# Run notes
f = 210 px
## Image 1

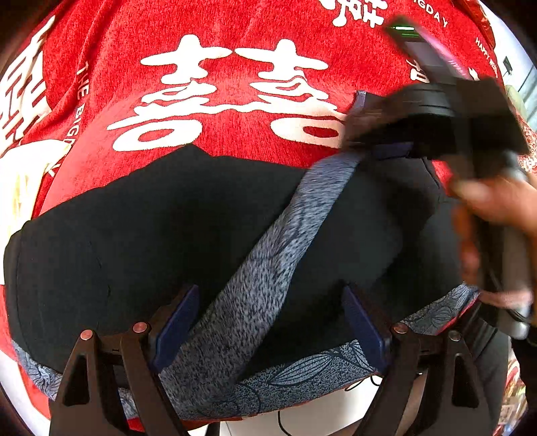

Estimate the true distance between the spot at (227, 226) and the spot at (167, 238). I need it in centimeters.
Estimated: 3.9 centimeters.

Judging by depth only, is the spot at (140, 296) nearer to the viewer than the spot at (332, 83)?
yes

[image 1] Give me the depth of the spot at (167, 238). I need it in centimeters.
Around 11.7 centimeters.

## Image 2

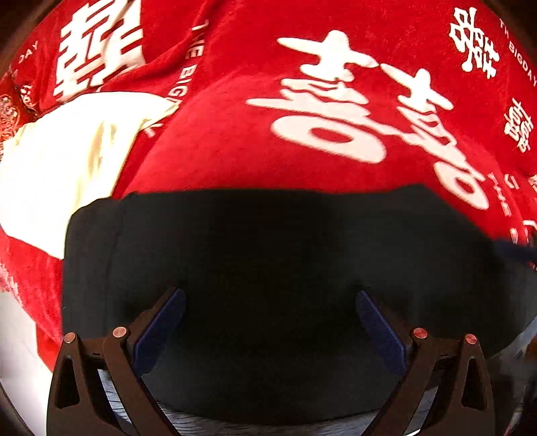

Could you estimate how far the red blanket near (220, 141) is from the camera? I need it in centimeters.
Estimated at 18.8 centimeters.

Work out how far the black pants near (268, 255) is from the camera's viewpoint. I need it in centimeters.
The depth is 11.0 centimeters.

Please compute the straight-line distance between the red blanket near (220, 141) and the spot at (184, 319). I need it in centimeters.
approx 16.3 centimeters

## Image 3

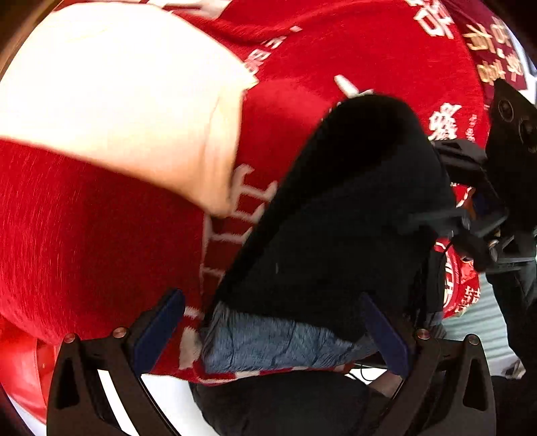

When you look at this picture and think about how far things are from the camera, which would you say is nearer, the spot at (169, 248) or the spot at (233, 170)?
The spot at (169, 248) is nearer the lens.

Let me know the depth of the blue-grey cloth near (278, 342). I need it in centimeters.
The blue-grey cloth near (278, 342) sits about 12.5 centimeters away.

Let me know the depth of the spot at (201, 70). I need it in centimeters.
I'd say 16.1 centimeters.

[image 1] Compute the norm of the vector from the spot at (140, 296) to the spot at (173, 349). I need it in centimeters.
It comes to 4.9 centimeters.

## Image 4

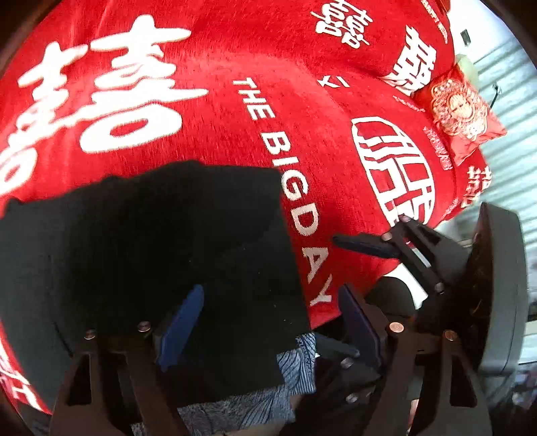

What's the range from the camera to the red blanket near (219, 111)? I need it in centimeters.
Estimated at 21.0 centimeters.

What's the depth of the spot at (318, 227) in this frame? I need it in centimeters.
About 21.8 centimeters from the camera.

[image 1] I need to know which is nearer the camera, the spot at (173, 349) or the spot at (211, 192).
the spot at (173, 349)

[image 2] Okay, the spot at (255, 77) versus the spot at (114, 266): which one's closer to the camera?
Pretty sure it's the spot at (114, 266).

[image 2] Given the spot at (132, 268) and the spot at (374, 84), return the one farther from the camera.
I'd go with the spot at (374, 84).

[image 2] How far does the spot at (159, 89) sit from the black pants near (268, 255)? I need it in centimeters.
About 37.4 centimeters apart.

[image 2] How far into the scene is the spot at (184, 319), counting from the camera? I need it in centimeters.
9.9 centimeters, roughly.

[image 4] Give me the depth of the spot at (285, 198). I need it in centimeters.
It's about 20.7 centimeters away.

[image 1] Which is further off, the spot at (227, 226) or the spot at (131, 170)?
The more distant is the spot at (131, 170).

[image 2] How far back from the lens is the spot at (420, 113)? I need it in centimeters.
The depth is 25.3 centimeters.

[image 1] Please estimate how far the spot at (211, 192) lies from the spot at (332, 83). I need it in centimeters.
Around 38.0 centimeters.

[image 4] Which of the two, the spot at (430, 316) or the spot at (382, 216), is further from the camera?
The spot at (382, 216), by depth.

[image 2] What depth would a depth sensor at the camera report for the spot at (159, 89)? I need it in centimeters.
Around 27.6 centimeters.

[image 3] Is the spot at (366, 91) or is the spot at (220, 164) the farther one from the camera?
Farther: the spot at (366, 91)

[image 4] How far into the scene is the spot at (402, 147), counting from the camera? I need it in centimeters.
Somewhere near 36.8 centimeters.

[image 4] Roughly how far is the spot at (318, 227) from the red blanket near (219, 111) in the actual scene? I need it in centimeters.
Roughly 17.8 centimeters.

